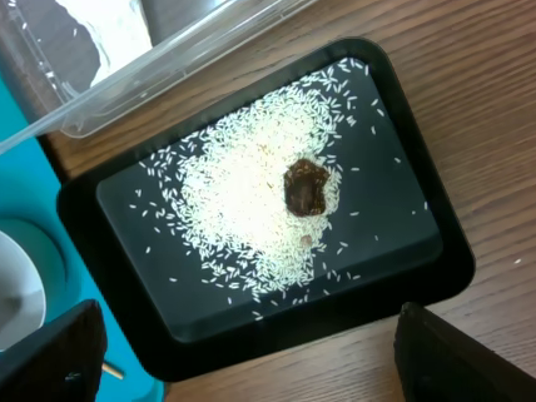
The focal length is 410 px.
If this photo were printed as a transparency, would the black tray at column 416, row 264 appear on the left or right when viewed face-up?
Right
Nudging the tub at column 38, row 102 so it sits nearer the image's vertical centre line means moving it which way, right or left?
Right
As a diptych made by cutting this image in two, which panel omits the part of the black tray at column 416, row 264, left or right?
Left
